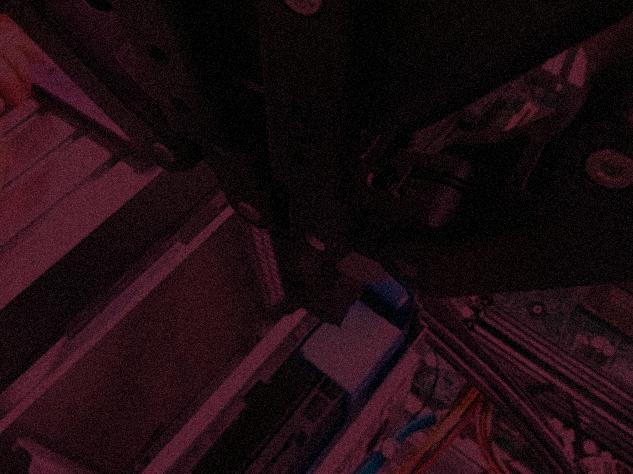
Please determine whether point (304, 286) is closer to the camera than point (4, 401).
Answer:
yes
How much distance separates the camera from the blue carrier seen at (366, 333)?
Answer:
0.194 meters
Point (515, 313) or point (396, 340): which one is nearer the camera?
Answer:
point (396, 340)
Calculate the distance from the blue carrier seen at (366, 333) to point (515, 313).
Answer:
0.180 meters
